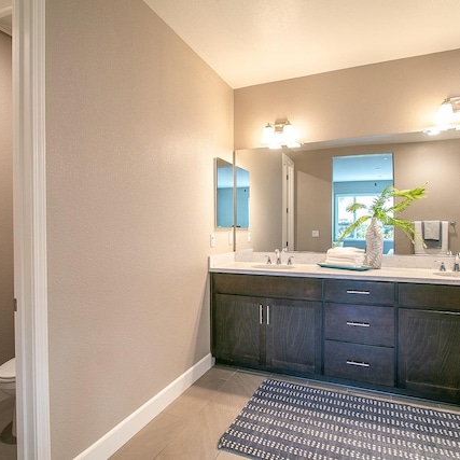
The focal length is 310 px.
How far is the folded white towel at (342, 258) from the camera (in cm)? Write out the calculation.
Endpoints: (325, 254), (365, 259)
Real size ≈ 32.9 cm
Apparent size = √((365 − 325)² + (259 − 254)²) = 40 px
Distance from the camera = focal length × real size / apparent size = 310 × 32.9 / 40 = 255.0 cm
